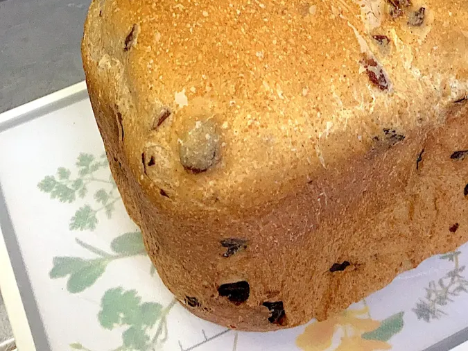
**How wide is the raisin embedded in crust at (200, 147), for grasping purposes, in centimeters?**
1.5

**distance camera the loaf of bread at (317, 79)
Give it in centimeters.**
38.7

